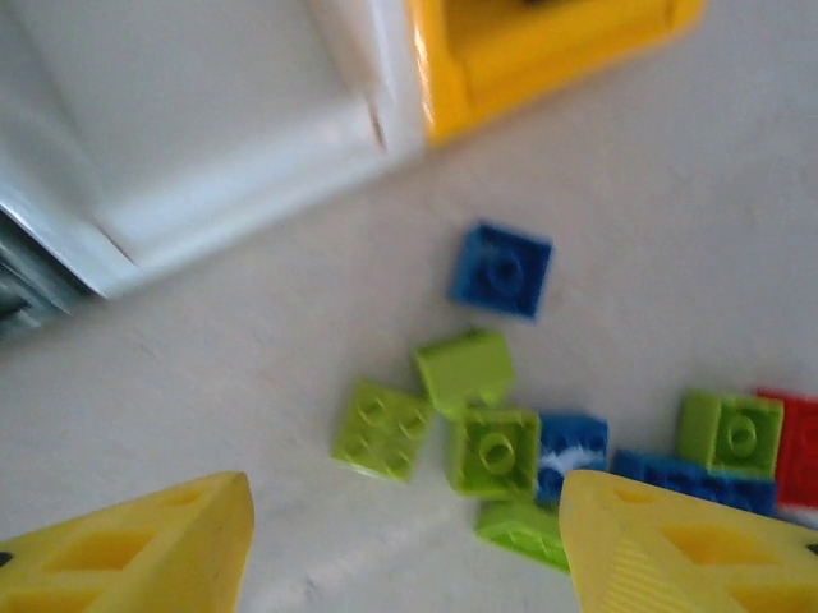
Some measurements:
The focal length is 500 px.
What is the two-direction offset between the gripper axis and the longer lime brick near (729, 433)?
right: 13.6 cm, then down: 6.6 cm

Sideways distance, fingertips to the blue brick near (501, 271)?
right: 3.8 cm

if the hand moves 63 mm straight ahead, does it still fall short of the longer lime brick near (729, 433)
yes

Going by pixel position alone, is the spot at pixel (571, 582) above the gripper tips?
no

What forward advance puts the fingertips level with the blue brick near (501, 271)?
approx. 11.0 cm

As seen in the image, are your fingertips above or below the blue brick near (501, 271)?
below

